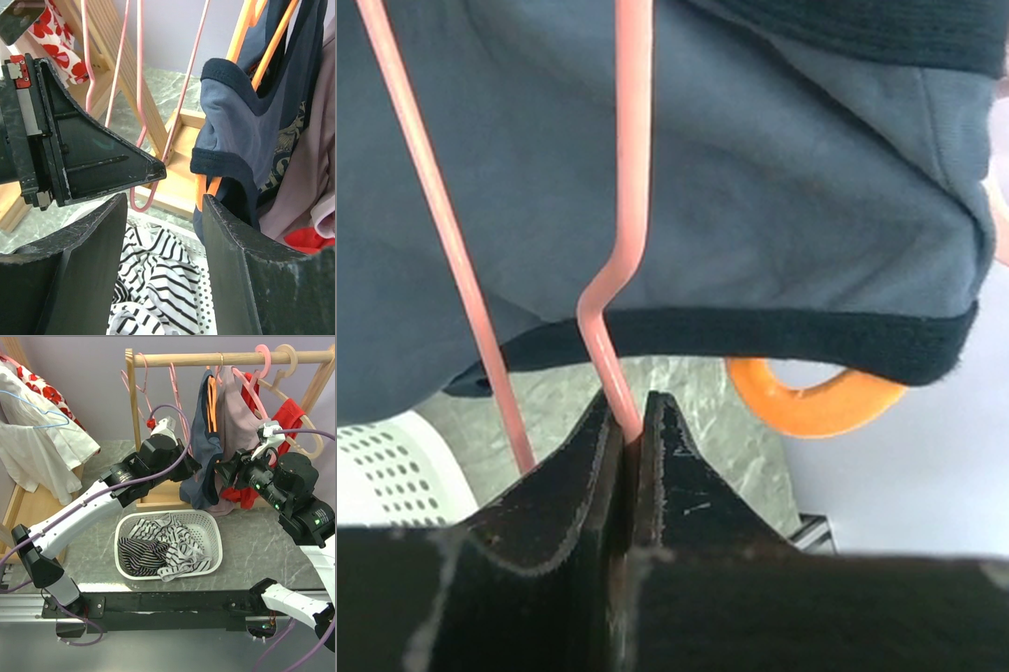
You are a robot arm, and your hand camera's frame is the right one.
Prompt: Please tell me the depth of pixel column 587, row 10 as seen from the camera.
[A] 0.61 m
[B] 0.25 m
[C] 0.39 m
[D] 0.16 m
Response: [D]

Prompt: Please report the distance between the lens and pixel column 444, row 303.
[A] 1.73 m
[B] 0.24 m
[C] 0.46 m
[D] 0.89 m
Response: [B]

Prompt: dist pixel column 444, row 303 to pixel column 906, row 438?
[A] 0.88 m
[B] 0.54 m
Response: [B]

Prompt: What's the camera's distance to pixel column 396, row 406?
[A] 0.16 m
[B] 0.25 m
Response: [B]

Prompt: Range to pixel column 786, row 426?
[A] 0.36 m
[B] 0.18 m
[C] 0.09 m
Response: [B]

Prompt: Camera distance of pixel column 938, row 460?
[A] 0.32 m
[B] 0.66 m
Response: [B]

